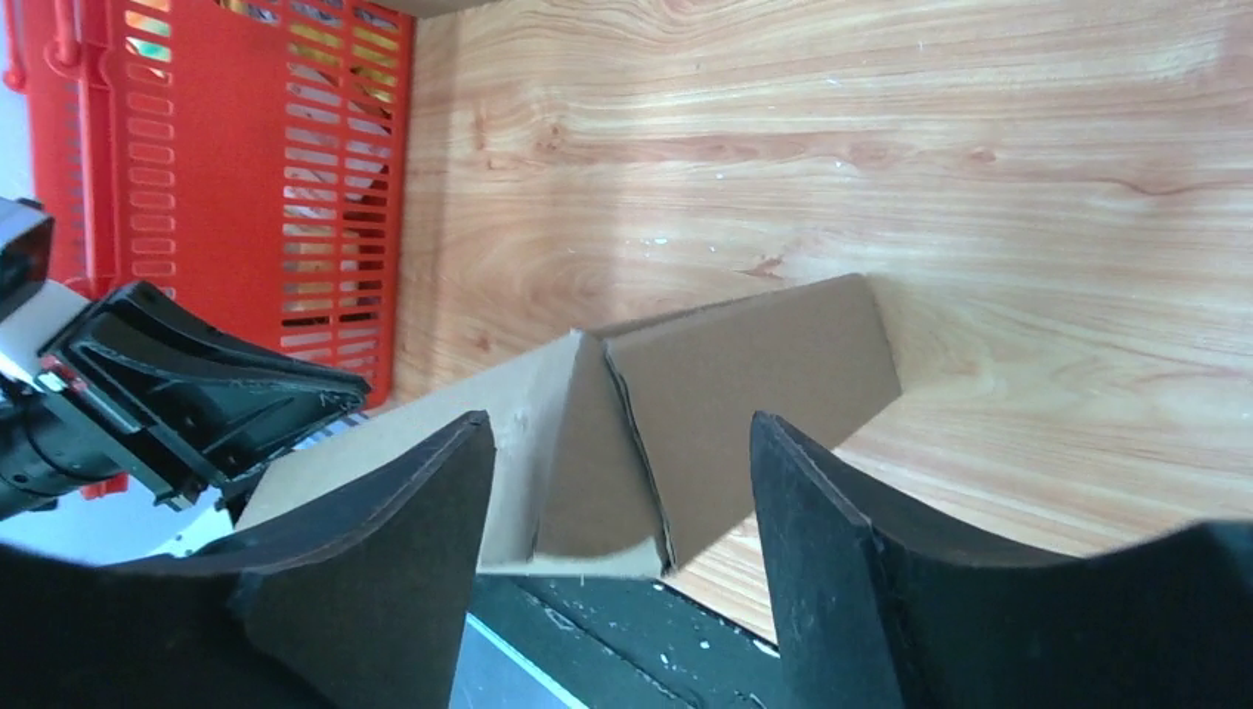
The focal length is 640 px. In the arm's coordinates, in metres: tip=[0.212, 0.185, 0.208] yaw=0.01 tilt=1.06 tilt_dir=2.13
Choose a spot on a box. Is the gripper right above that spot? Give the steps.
Box: at (619, 406)
Spot straight below the gripper: (617, 423)
Gap right in the image ~ -0.002 m
Gap up in the image ~ 0.003 m
Image right, in the arm's axes = (cos(yaw), sin(yaw)) = (cos(0.01), sin(0.01)) = (1.000, 0.010)
Image up, in the arm's axes = (-sin(yaw), cos(yaw)) = (-0.010, 1.000)
Move = gap right * image right + gap up * image up = -0.002 * (1.000, 0.010) + 0.003 * (-0.010, 1.000) = (-0.002, 0.003) m
Target = tip + move = (0.212, 0.185) + (-0.002, 0.003) = (0.210, 0.188) m
Distance to move = sqrt((-0.002)**2 + 0.003**2) = 0.004 m
Lined up (within 0.02 m)? 0.004 < 0.02, so yes
